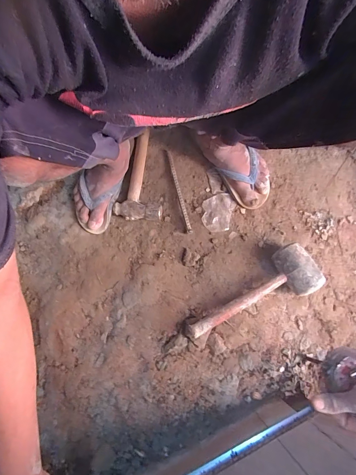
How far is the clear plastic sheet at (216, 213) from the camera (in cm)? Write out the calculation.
Endpoints: (219, 192), (219, 232)
Actual size: about 9.4 cm
Size in pixels = 232 - 192 = 40 px
Focal length: about 280 px
Depth = focal length * actual size / size in pixels = 280 * 9.4 / 40 = 65.8 cm
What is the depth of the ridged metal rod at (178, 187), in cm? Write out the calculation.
Endpoints: (167, 150), (189, 233)
Actual size: about 20.3 cm
Size in pixels = sqrt((189 - 167)^2 + (233 - 150)^2) = 86 px
Depth = focal length * actual size / size in pixels = 280 * 20.3 / 86 = 66.1 cm
